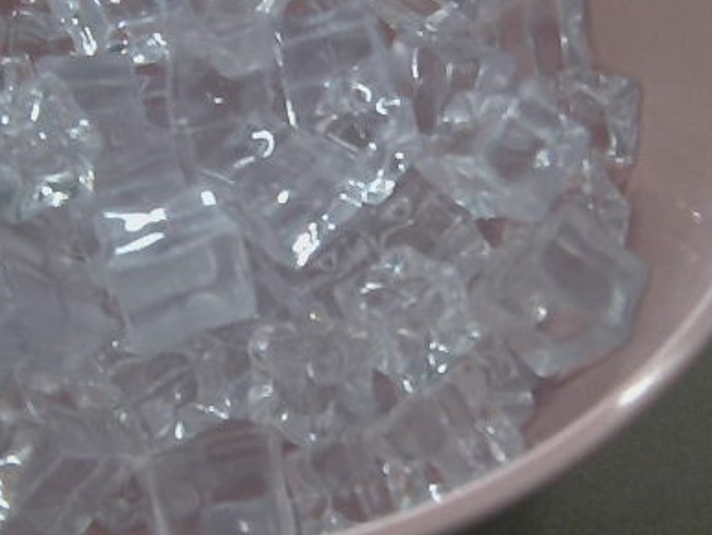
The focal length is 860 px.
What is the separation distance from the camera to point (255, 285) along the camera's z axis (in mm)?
166

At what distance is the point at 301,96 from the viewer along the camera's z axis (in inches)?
7.33

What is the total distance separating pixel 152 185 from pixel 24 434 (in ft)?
0.177

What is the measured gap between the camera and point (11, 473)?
13.8cm

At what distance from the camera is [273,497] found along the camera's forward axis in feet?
0.490

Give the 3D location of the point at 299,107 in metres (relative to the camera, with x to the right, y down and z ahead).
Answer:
(-0.012, -0.035, 0.185)

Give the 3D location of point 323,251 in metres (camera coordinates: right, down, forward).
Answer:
(-0.007, -0.003, 0.176)

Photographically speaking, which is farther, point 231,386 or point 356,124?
point 356,124

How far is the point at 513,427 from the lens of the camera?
6.05 inches

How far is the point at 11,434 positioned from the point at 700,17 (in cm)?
14.9

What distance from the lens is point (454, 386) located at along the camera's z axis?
0.155 meters

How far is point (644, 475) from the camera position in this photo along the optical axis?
0.205 m

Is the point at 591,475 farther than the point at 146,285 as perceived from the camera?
Yes

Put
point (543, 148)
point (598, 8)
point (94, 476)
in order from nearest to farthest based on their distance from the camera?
point (94, 476) < point (543, 148) < point (598, 8)

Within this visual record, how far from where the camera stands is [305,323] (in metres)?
0.166

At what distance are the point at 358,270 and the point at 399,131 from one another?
1.26 inches

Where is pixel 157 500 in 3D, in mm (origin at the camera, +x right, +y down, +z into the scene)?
(-34, 40, 148)

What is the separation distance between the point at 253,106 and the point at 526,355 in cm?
7.7

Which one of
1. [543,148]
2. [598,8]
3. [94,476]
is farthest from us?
[598,8]

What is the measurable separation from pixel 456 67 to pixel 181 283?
80mm

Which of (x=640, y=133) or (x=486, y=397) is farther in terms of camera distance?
(x=640, y=133)

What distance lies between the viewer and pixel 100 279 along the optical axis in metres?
0.159
